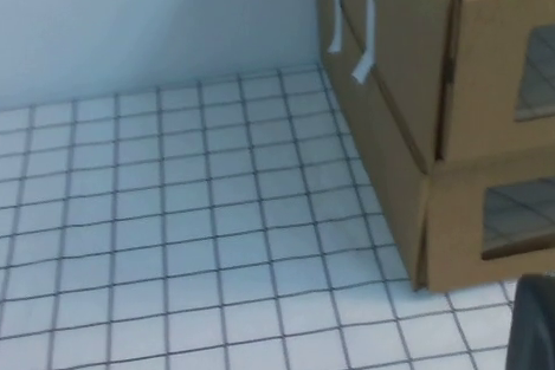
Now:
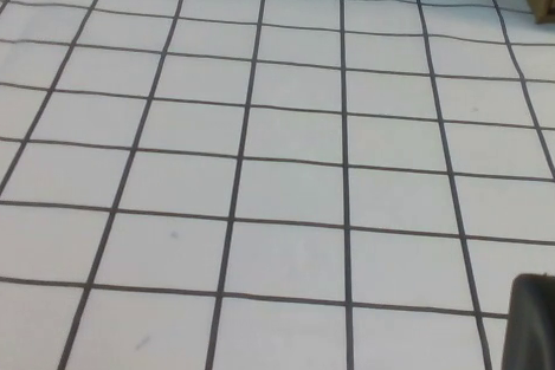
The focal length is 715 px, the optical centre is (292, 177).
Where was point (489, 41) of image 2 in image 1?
[383, 321]
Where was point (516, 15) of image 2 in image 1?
[398, 286]
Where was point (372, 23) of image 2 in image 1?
[302, 321]
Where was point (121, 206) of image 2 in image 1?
out of view
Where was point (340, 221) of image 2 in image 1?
out of view
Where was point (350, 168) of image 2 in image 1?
out of view
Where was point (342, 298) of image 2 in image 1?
out of view
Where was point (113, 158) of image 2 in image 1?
out of view
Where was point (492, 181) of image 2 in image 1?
out of view
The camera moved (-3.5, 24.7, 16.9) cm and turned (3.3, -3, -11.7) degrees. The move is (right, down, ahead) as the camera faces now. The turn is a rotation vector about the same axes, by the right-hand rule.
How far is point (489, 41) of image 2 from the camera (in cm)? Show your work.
Match in image 1: (383, 321)
Lens distortion: small
Corrected for the turn = (383, 321) rotated by (-3.3, 3, 11.7) degrees = (387, 385)
Shift in y = 385 − 41 = 344 px
Pixels from centre = 385 − 177 = 208 px
Depth = (focal length × move down − pixels from centre × move ahead) ÷ shift = (715 × 24.7 − 208 × 16.9) ÷ 344 = (17660.5 − 3515.2) ÷ 344 = 14145.3 ÷ 344 = 41.1 cm
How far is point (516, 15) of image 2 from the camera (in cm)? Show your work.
Match in image 1: (398, 286)
Lens distortion: small
Corrected for the turn = (398, 286) rotated by (-3.3, 3, 11.7) degrees = (409, 353)
Shift in y = 353 − 15 = 338 px
Pixels from centre = 353 − 177 = 176 px
Depth = (focal length × move down − pixels from centre × move ahead) ÷ shift = (715 × 24.7 − 176 × 16.9) ÷ 338 = (17660.5 − 2974.4) ÷ 338 = 14686.1 ÷ 338 = 43.5 cm
